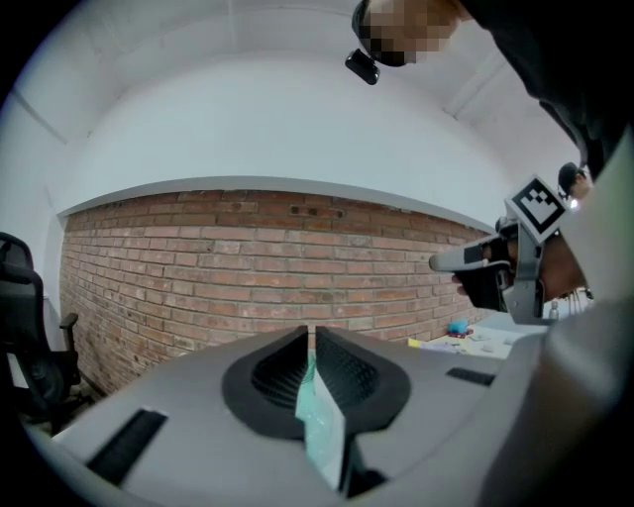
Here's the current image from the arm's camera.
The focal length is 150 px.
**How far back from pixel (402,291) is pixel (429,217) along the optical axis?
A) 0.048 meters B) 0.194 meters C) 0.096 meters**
C

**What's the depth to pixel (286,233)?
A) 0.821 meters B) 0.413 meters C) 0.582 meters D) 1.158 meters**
C

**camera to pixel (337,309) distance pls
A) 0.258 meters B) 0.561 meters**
B

